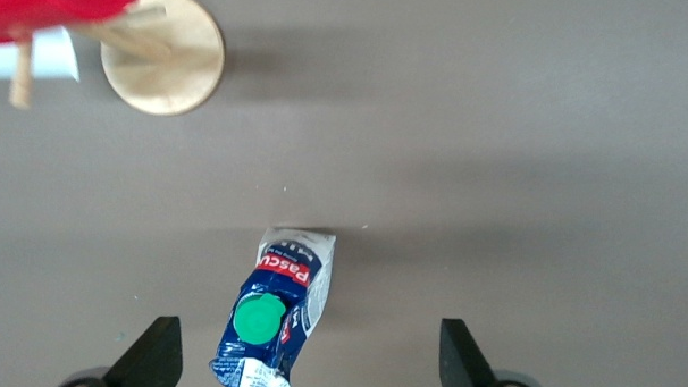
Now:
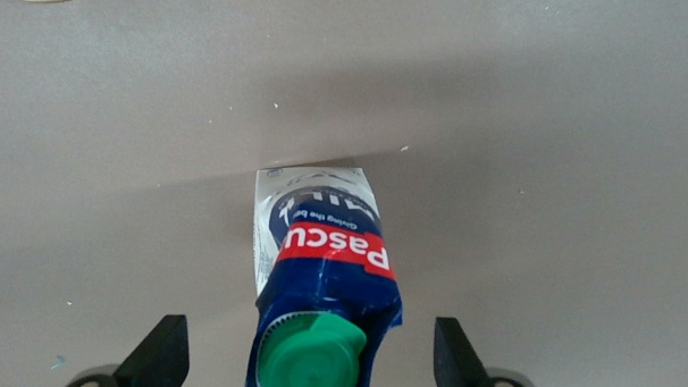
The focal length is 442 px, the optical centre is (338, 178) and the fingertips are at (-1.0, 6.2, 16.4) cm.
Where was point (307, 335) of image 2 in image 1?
[257, 302]
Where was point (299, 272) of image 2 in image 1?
[261, 276]
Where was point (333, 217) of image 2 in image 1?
[286, 254]
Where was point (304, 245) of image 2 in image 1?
[267, 264]
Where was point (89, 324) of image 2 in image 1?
[144, 313]
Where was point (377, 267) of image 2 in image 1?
[299, 279]
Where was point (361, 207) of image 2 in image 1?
[307, 253]
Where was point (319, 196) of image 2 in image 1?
[284, 244]
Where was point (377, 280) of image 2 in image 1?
[297, 285]
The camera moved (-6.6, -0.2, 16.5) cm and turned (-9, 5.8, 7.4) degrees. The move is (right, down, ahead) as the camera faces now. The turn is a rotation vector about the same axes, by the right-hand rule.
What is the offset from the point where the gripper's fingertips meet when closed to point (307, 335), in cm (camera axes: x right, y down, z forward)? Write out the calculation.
In image 1: (257, 302)
Lens distortion: small
Without the rotation = (257, 302) rotated by (9, -5.8, -7.4) degrees = (225, 244)
Parallax in y = 244 - 335 = -91 px
Pixels from centre = 244 - 178 = 66 px
Depth = (focal length × move down - pixels from centre × move ahead) / parallax = (442 × (-0.2) - 66 × 16.5) / (-91) = (-88.4 - 1089) / (-91) = -1177.4 / (-91) = 12.9 cm
Right of the camera = (x - centre x) × depth / focal length = (307 - 338) × 12.9 / 442 = -0.9 cm
Down from the camera = (y - centre y) × depth / focal length = (335 - 178) × 12.9 / 442 = 4.6 cm
Offset = (right, down, depth) - fingertips = (-0.9, 4.6, 12.9) - (-1.0, 6.2, 16.4) = (0.1, -1.6, -3.5) cm
Between the fingers? no
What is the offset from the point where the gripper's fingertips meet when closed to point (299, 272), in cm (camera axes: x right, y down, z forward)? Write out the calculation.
In image 1: (261, 276)
Lens distortion: small
Without the rotation = (261, 276) rotated by (9, -5.8, -7.4) degrees = (225, 218)
Parallax in x = 225 - 299 = -74 px
Pixels from centre = 225 - 338 = -113 px
Depth = (focal length × move right - pixels from centre × move ahead) / parallax = (442 × (-6.6) - (-113) × 16.5) / (-74) = (-2917.2 - (-1864.5)) / (-74) = -1052.7 / (-74) = 14.2 cm
Right of the camera = (x - centre x) × depth / focal length = (299 - 338) × 14.2 / 442 = -1.3 cm
Down from the camera = (y - centre y) × depth / focal length = (272 - 178) × 14.2 / 442 = 3.0 cm
Offset = (right, down, depth) - fingertips = (-1.3, 3.0, 14.2) - (-1.0, 6.2, 16.4) = (-0.3, -3.2, -2.2) cm
Between the fingers? no
